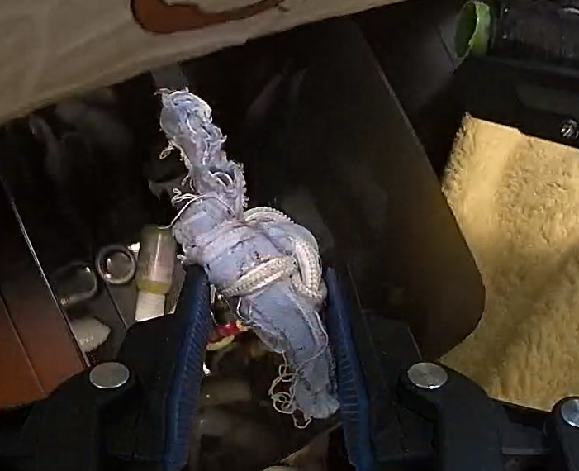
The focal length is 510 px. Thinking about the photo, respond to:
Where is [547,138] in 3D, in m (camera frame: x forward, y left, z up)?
(0.110, -0.062, 0.021)

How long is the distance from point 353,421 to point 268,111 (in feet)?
0.590

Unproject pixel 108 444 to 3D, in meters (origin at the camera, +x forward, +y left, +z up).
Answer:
(0.069, 0.027, -0.032)

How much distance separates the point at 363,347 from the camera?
0.090 meters

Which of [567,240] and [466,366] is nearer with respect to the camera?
[466,366]

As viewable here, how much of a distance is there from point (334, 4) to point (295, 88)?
5.2cm

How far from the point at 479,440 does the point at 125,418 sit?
0.174ft

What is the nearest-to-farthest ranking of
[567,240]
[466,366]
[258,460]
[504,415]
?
[504,415] → [258,460] → [466,366] → [567,240]

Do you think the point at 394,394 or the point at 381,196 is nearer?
the point at 394,394

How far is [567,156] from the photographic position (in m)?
0.320

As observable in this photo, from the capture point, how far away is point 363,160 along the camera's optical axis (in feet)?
0.814

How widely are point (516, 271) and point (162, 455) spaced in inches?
10.16

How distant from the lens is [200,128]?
134 millimetres

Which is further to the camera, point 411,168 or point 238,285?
point 411,168

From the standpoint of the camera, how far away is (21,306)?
371 millimetres

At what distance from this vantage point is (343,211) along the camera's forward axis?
0.797 ft

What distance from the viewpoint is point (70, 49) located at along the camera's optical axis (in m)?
0.134

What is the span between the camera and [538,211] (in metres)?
0.303

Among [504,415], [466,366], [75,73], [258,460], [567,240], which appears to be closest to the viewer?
[504,415]

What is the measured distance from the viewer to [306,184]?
0.238 m

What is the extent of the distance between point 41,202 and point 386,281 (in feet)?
0.531

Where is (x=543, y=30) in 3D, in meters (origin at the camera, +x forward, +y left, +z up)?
(0.122, -0.072, 0.054)

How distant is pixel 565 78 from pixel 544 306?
0.172m
